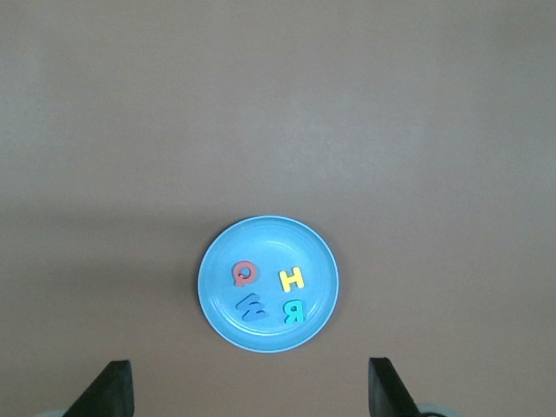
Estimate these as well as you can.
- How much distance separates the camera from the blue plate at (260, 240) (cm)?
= 56.9
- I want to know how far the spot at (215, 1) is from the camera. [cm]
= 54.2
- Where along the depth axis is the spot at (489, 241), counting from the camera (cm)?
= 59.2
